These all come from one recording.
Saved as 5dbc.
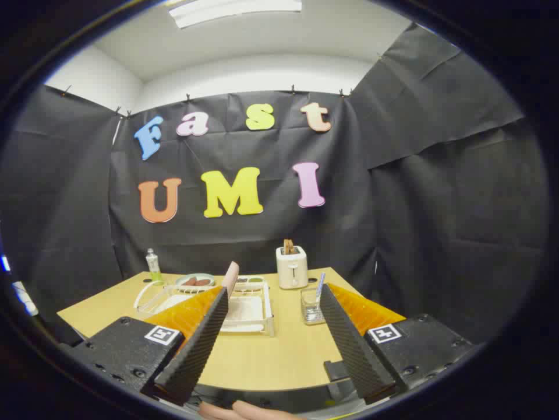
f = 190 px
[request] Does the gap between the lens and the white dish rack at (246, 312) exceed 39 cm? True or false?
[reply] true
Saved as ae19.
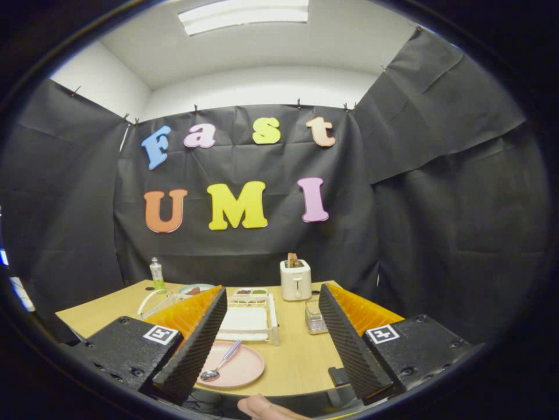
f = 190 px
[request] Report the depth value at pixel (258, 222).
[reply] around 109.0 cm
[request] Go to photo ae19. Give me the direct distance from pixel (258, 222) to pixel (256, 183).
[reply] around 27.1 cm
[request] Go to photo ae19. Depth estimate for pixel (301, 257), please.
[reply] around 108.6 cm
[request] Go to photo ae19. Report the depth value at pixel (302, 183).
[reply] around 115.2 cm
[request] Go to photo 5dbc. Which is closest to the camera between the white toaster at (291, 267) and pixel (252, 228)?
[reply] the white toaster at (291, 267)
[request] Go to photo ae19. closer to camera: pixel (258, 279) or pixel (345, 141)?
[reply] pixel (258, 279)
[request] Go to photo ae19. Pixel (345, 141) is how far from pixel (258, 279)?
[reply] around 120.8 cm
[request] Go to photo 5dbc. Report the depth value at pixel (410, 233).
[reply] around 79.2 cm
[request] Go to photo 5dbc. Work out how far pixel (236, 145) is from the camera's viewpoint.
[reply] around 108.2 cm
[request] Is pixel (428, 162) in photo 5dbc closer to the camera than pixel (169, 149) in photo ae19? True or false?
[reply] true
